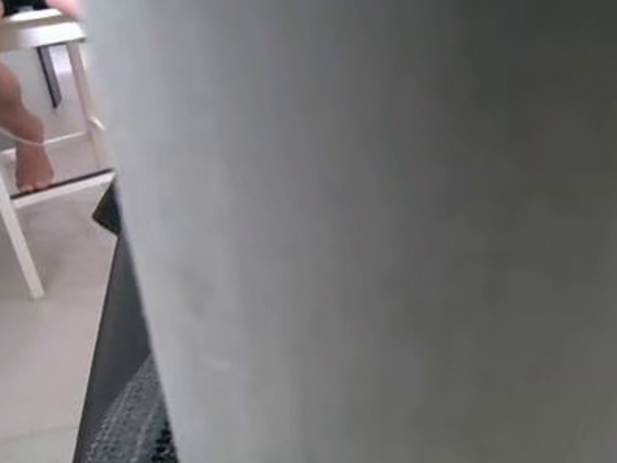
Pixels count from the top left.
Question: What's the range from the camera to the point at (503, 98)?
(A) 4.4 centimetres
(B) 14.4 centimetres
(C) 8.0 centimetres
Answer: A

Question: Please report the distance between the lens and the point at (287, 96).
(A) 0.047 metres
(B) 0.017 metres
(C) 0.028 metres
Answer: A

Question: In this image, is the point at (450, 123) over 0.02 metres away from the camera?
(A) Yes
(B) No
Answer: A

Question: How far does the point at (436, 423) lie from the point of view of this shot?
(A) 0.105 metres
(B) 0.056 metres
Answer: B

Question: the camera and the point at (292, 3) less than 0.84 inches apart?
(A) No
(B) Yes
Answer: A

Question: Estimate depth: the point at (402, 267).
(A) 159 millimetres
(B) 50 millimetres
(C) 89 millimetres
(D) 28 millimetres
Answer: B

